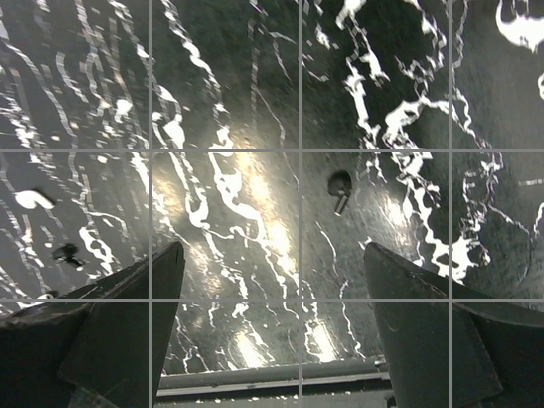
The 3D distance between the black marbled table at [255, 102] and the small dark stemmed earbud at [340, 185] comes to 0.090 meters.
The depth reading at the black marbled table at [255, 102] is 0.247 meters.
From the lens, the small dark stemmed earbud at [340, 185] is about 0.256 meters away.
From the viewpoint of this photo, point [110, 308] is 0.085 meters away.
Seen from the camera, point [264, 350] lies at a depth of 0.343 meters.
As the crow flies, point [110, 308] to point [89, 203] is 0.274 meters.
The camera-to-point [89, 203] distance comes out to 0.321 meters.
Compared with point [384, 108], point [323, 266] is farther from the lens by 0.060 meters.
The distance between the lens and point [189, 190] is 0.289 meters.
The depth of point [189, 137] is 0.270 meters.
